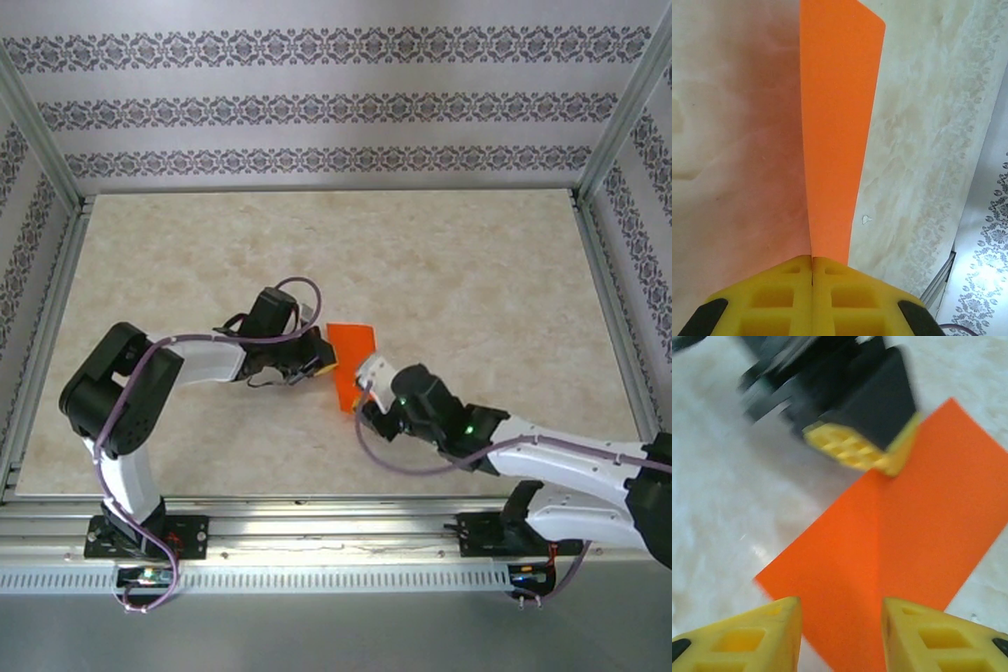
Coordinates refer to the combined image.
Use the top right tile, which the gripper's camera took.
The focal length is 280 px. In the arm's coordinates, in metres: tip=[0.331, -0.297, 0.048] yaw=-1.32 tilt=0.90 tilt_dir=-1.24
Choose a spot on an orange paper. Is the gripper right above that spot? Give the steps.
Orange paper: at (836, 140)
Where the gripper would land: (751, 235)
Error right in the picture ≈ 0.047 m
Error up in the picture ≈ 0.031 m
Picture right, in the arm's axes = (cos(yaw), sin(yaw)) = (cos(-1.32), sin(-1.32)) = (0.248, -0.969)
Picture up, in the arm's axes = (-sin(yaw), cos(yaw)) = (0.969, 0.248)
Move = error right × picture right + error up × picture up = 0.047 × (0.248, -0.969) + 0.031 × (0.969, 0.248) = (0.042, -0.038) m
Goal = tip + move = (0.331, -0.297) + (0.042, -0.038) = (0.373, -0.335) m
Distance to move = √(0.042² + (-0.038)²) = 0.057 m
Lined up (within 0.02 m)? 0.057 ≥ 0.02, so no
